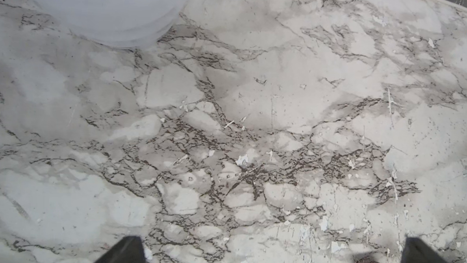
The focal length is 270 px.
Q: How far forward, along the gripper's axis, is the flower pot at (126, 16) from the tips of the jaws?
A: 10.9 centimetres
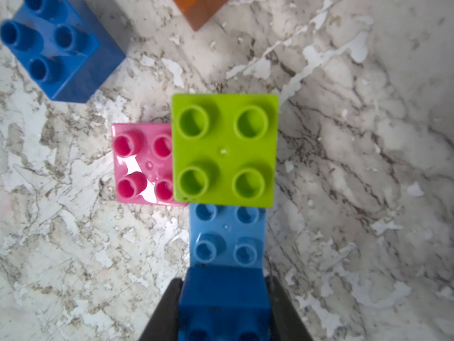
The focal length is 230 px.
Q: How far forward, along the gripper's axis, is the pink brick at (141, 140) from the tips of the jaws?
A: 2.1 centimetres
